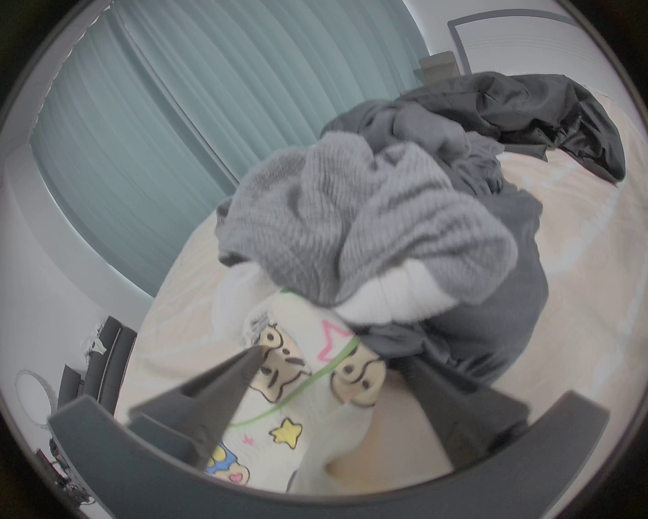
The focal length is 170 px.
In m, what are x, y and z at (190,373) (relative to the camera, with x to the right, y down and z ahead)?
(-0.169, 0.144, 0.162)

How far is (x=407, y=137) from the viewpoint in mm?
92

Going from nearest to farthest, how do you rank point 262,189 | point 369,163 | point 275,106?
point 369,163 → point 262,189 → point 275,106

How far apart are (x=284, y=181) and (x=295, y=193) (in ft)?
0.061

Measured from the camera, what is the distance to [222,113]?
2.467ft

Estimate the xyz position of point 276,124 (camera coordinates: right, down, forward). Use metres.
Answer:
(-0.286, -0.822, 0.878)

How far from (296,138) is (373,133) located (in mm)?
1114

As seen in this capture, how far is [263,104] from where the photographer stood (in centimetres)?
78.5

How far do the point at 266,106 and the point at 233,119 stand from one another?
0.702 feet

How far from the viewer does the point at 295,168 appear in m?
0.118

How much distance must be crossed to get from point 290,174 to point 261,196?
26 millimetres

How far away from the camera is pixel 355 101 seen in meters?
0.876

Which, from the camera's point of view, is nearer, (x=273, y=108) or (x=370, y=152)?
(x=370, y=152)

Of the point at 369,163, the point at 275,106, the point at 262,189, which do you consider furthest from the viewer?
the point at 275,106

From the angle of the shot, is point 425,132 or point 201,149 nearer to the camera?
point 425,132

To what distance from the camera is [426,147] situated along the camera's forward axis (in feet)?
0.312

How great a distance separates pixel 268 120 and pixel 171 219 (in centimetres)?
103.5

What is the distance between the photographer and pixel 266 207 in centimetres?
10.3

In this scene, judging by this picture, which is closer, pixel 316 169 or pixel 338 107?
pixel 316 169

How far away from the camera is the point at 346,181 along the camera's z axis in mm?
96

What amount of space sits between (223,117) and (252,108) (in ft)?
0.600

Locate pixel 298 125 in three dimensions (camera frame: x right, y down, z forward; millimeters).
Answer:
(-155, -829, 912)

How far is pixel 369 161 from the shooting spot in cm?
9.2
